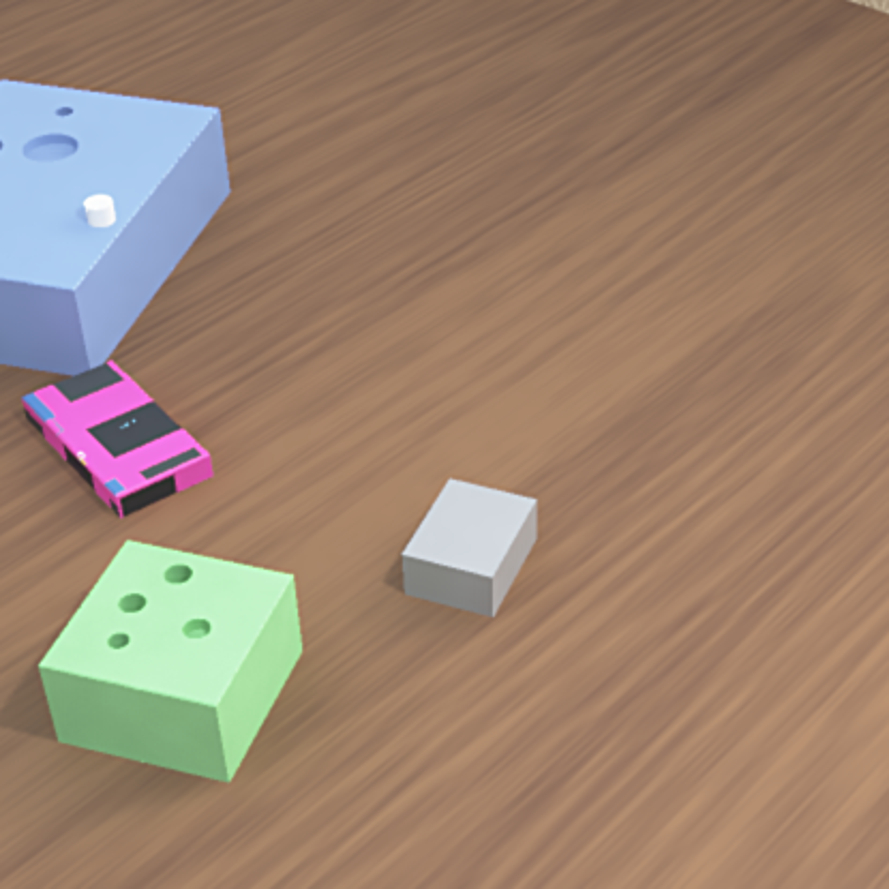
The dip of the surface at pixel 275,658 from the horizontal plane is 90 degrees.
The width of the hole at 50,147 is 25 mm.
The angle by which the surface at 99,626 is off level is 1 degree.
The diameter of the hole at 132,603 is 9 mm.
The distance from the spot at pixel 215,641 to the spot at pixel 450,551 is 96 mm.
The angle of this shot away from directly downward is 51 degrees.
